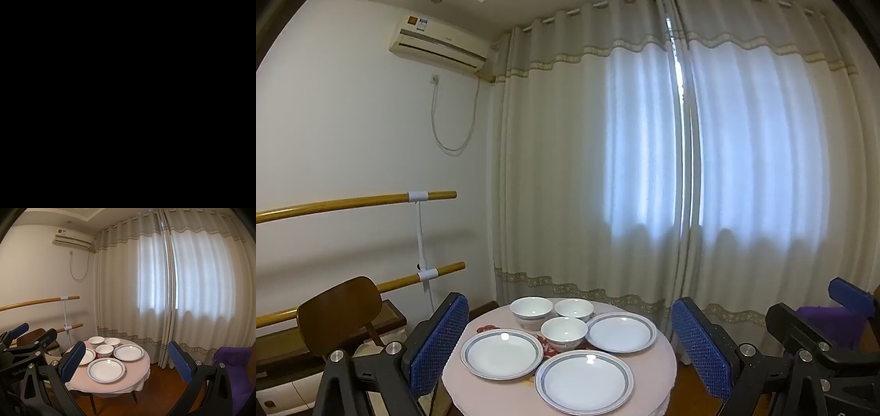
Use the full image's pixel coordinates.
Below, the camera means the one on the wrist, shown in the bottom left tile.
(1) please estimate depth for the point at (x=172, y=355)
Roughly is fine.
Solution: 0.10 meters
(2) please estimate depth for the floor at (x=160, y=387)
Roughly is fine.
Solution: 0.94 meters
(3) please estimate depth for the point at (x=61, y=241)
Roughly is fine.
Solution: 1.17 meters
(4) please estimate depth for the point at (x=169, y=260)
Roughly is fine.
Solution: 1.05 meters
